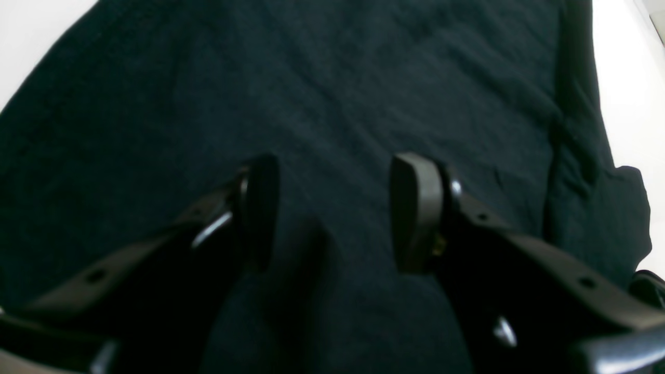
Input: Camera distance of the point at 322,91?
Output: Approximately 16.4 cm
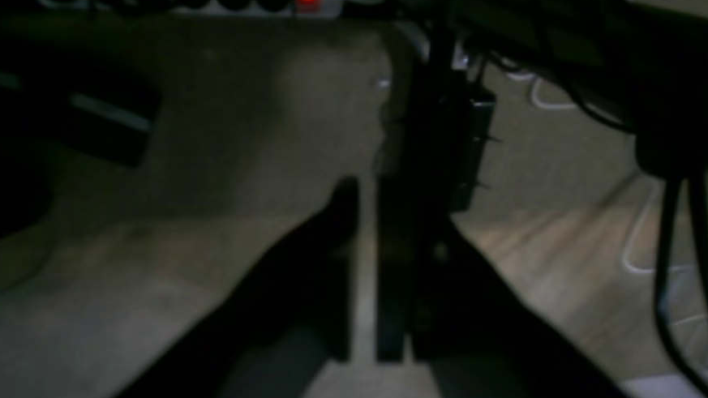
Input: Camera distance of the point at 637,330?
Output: Approximately 109.0 cm
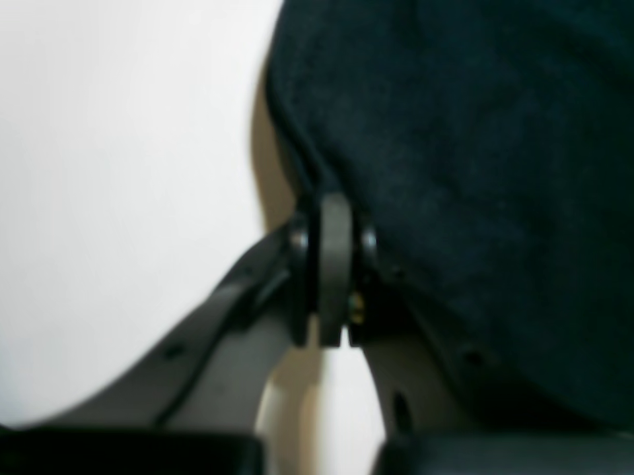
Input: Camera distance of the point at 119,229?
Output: Approximately 11.4 cm
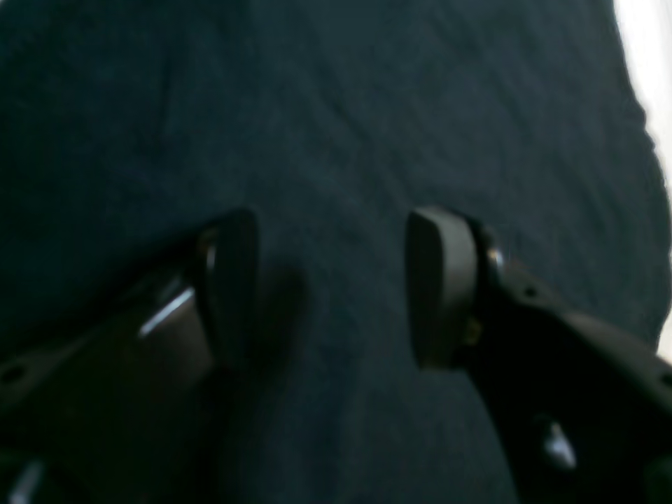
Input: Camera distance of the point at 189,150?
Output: Approximately 11.1 cm
